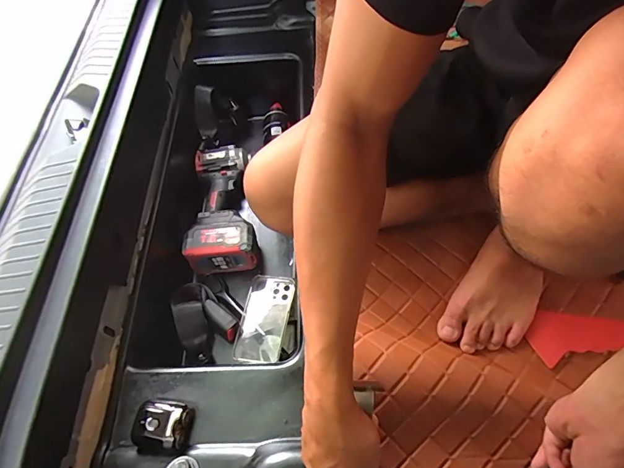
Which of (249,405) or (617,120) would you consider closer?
(617,120)

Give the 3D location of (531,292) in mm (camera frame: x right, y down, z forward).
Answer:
(294, 78, 539)

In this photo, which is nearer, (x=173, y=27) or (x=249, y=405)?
(x=249, y=405)

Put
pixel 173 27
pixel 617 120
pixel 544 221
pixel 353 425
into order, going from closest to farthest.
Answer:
pixel 617 120, pixel 544 221, pixel 353 425, pixel 173 27

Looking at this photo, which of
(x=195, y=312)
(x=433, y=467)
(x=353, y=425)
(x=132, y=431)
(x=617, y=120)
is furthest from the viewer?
(x=195, y=312)

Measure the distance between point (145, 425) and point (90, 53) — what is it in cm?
57.1

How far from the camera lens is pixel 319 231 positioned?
34.9 cm

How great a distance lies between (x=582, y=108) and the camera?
18.4cm

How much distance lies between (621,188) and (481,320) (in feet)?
1.27

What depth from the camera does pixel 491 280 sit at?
535 mm

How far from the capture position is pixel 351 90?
31.2cm

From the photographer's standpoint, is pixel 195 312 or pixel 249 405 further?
pixel 195 312

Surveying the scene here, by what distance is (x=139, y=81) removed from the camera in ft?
2.15

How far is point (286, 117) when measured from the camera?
3.008 feet

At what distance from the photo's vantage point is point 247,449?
19.22 inches

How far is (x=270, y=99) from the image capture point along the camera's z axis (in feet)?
3.04

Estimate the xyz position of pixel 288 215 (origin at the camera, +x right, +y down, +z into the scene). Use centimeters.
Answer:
(-3.2, -2.5, 54.8)

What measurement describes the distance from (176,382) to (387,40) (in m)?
0.48

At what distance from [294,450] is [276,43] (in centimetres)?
79.2

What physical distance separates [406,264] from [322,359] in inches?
11.10

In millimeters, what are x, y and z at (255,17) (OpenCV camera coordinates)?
(-131, -500, 929)

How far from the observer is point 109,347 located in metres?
0.54

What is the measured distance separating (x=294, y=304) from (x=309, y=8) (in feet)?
2.23
